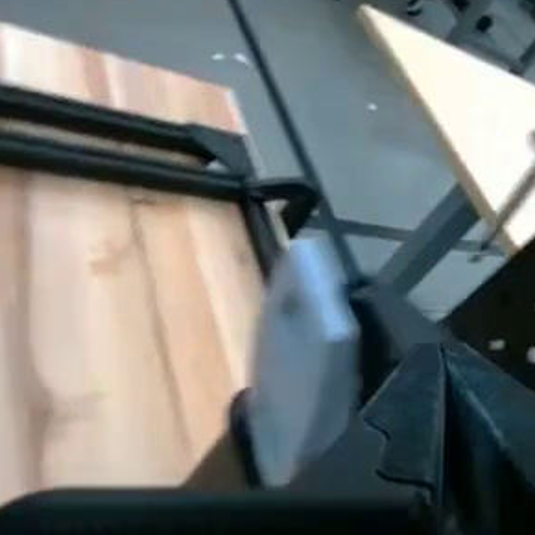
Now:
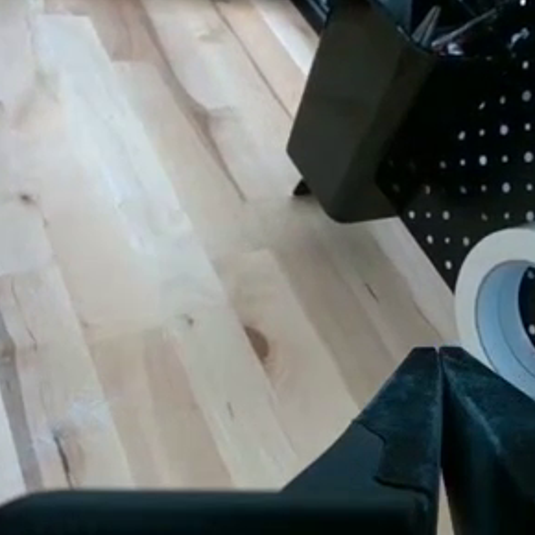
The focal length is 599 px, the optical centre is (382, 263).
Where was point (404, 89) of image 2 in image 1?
out of view
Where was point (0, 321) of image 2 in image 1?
out of view
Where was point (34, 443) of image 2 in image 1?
out of view
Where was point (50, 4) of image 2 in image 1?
out of view
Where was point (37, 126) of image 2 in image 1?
out of view
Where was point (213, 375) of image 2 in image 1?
out of view
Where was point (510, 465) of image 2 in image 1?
on the gripper
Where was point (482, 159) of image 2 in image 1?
out of view
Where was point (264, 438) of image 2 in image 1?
out of view
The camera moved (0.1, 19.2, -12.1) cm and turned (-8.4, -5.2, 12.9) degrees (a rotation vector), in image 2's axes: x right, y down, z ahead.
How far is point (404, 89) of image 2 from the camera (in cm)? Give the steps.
Match in image 1: out of view, so can't triangulate
Estimated depth ~ 31.6 cm
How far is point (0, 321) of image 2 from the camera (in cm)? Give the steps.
Match in image 1: out of view, so can't triangulate
Estimated depth ~ 31.3 cm
